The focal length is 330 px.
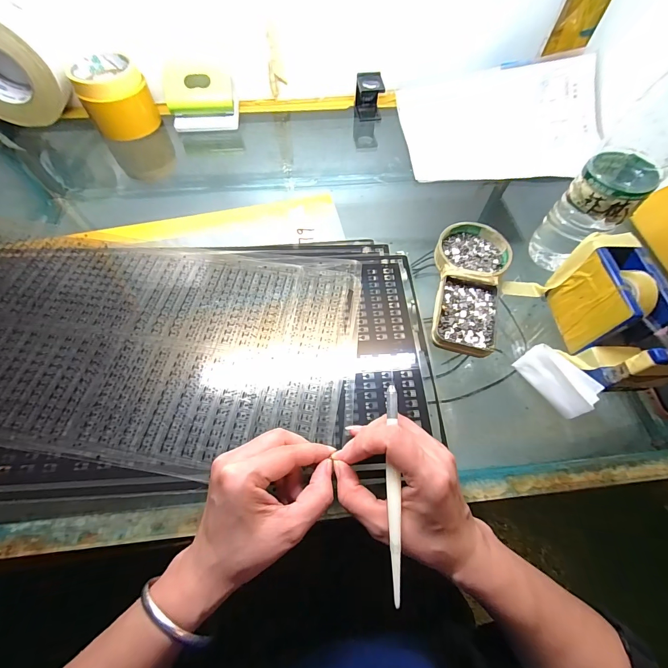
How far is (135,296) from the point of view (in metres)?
0.37

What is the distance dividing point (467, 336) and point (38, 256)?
1.659ft

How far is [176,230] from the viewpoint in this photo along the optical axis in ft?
1.38

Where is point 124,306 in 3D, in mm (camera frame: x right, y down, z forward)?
(-230, -30, 359)

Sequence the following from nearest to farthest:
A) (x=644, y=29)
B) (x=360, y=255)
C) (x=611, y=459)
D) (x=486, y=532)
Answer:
(x=486, y=532)
(x=611, y=459)
(x=360, y=255)
(x=644, y=29)

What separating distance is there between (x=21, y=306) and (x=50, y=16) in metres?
0.43

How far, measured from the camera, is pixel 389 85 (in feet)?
1.83

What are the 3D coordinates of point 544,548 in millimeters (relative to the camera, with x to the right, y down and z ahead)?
(614, 624, 948)

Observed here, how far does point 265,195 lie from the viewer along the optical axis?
741mm

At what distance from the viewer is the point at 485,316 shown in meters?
0.35

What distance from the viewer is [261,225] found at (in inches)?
16.60

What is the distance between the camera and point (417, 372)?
32.3 cm

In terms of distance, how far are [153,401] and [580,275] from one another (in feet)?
1.42

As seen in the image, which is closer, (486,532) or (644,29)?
(486,532)

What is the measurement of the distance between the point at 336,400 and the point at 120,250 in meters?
0.33

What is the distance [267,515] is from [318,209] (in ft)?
1.18

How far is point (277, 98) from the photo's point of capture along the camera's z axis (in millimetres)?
574

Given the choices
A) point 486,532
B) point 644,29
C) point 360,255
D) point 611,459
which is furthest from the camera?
point 644,29

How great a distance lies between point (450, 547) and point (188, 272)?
1.214 ft

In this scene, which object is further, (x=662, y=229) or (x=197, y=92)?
(x=197, y=92)

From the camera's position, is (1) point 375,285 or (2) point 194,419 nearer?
(2) point 194,419

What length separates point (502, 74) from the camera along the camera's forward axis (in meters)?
0.54

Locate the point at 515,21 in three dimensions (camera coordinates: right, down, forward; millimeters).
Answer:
(286, -493, 513)
